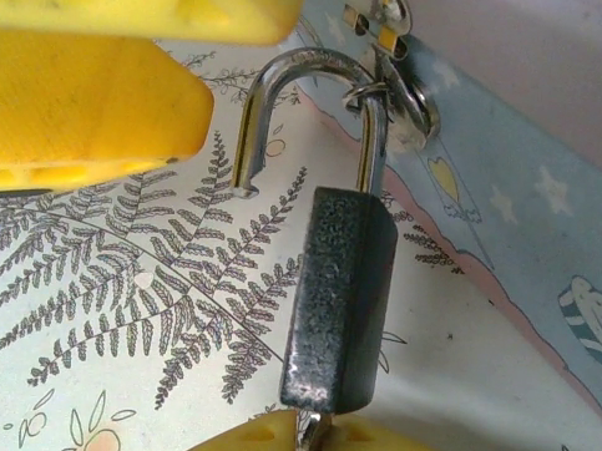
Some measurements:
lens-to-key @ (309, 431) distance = 7 centimeters.
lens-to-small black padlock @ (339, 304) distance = 7 centimeters.
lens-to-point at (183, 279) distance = 14 centimeters.
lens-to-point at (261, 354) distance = 12 centimeters.
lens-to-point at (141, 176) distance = 18 centimeters.
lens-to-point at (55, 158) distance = 8 centimeters.
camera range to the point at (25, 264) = 17 centimeters.
